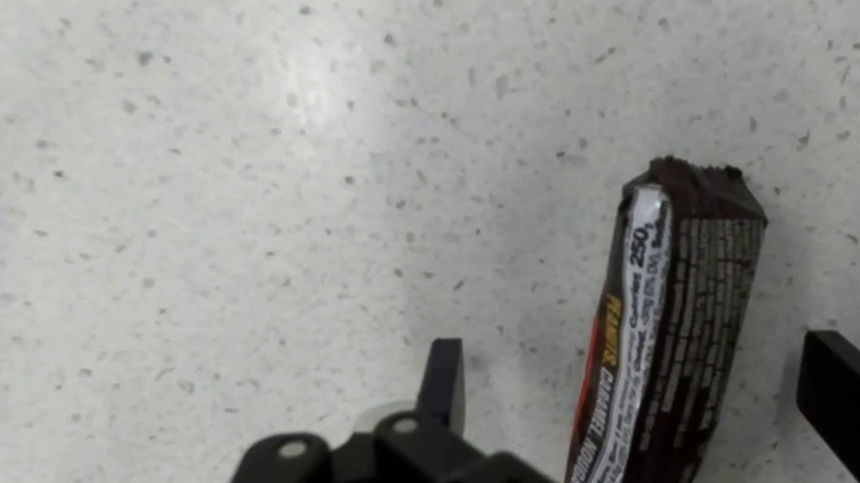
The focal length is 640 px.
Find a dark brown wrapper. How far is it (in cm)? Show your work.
Position in the image: (674, 332)
Edge pixels: (594, 323), (734, 353)
Size in pixels = √((734 − 594)² + (353 − 323)²) = 143 px
Physical size ≈ 3.4 cm
Distance from the camera = focal length × physical size / size in pixels = 640 × 3.4 / 143 = 15.2 cm
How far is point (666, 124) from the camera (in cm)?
15.3
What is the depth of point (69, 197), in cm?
15.7
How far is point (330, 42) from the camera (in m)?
0.14
